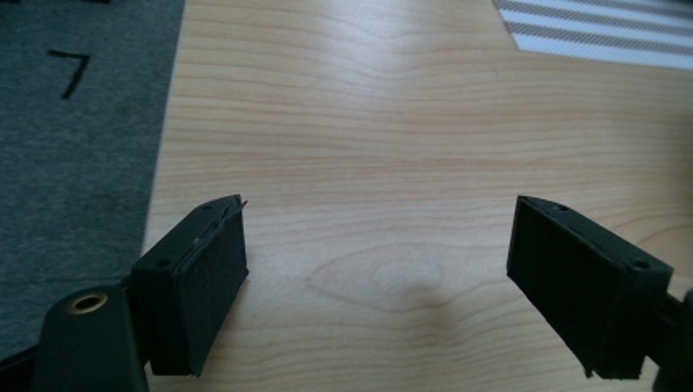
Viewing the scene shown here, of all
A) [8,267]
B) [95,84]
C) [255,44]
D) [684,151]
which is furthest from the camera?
[95,84]

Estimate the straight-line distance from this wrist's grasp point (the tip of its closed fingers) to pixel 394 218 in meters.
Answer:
0.014

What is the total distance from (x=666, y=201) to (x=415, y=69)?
127mm

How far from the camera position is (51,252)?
0.663m

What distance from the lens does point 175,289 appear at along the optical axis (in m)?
0.061

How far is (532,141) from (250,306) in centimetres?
13.7

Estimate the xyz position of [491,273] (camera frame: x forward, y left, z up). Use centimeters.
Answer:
(12.2, -5.0, -2.7)

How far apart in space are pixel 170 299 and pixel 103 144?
2.945 ft

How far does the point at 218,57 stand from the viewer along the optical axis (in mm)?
144

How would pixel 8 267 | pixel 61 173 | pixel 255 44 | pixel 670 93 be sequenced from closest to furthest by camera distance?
pixel 255 44, pixel 670 93, pixel 8 267, pixel 61 173

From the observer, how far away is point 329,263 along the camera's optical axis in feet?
0.369

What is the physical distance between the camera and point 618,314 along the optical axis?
6.5cm

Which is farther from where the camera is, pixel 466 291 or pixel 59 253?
pixel 59 253

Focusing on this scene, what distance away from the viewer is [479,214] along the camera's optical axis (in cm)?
13.4

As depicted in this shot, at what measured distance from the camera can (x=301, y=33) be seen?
0.162m

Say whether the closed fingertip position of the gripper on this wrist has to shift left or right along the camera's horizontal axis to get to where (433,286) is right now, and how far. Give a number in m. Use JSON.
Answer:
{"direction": "right", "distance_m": 0.019}

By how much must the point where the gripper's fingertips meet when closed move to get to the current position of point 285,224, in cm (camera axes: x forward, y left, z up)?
(0.2, 3.0, -0.2)

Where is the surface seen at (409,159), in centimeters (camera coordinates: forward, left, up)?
(14.0, -2.5, 1.5)

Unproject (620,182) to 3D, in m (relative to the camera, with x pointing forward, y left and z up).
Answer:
(0.158, -0.123, 0.006)

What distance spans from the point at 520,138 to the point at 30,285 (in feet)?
2.687

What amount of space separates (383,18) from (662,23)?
21.9cm

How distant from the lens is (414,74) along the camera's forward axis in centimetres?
16.5

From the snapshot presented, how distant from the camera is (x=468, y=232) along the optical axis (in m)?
0.128

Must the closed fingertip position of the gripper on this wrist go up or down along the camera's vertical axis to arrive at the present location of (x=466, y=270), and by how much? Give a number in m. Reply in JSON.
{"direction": "down", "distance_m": 0.018}

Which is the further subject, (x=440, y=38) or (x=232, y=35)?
(x=440, y=38)

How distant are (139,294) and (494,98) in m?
0.164

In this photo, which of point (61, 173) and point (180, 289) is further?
point (61, 173)
